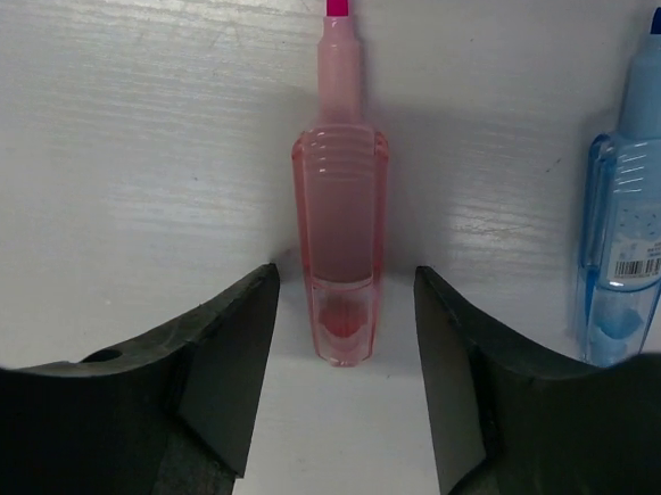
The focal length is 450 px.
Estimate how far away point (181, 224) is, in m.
0.14
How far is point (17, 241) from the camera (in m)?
0.15
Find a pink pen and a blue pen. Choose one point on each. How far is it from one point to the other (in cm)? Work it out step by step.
Pink pen: pixel (340, 156), depth ≈ 12.2 cm
Blue pen: pixel (643, 164), depth ≈ 11.8 cm
Difference in the image plane ≈ 8.1 cm
Depth difference = 12.2 − 11.8 = 0.4 cm
Straight-line distance = √(difference in the image plane² + depth difference²) = √(8.1² + 0.4²) = 8.1 cm
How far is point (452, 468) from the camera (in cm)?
8.5
